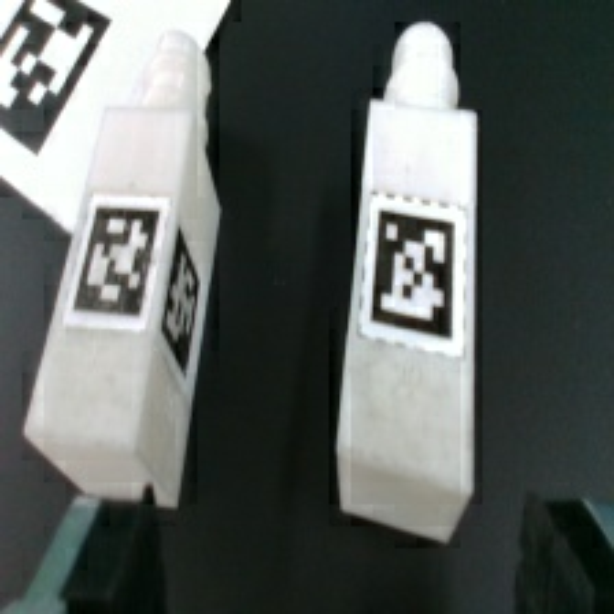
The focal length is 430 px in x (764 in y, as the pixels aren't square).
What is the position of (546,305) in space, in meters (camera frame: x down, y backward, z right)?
(0.001, -0.139, 0.075)

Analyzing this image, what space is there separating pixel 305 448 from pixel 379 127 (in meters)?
0.06

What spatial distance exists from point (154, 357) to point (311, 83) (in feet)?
0.30

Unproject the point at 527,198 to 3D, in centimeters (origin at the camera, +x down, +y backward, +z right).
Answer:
(-2.0, -15.1, 7.5)

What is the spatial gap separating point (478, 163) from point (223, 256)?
0.308 feet

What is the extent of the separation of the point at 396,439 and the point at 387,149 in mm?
49

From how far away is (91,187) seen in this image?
0.13 m

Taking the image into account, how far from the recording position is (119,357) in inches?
4.47

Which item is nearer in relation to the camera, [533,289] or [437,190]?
[437,190]

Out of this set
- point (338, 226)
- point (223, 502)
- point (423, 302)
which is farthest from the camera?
point (338, 226)

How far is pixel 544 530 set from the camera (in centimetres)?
7.7

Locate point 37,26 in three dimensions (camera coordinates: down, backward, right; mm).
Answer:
(-71, -198, -126)

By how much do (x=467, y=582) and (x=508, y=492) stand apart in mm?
19

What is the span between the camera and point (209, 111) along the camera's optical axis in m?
0.18

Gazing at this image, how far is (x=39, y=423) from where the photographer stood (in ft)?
0.36

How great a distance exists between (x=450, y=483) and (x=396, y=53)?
0.282ft

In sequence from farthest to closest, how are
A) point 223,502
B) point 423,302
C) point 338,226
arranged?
1. point 338,226
2. point 223,502
3. point 423,302

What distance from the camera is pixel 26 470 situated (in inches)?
5.46

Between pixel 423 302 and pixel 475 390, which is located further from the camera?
pixel 475 390

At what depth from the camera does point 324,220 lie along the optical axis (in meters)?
0.16

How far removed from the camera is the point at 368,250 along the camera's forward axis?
11.4cm

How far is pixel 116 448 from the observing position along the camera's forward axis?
10.7 centimetres

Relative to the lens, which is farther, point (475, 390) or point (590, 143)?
point (590, 143)
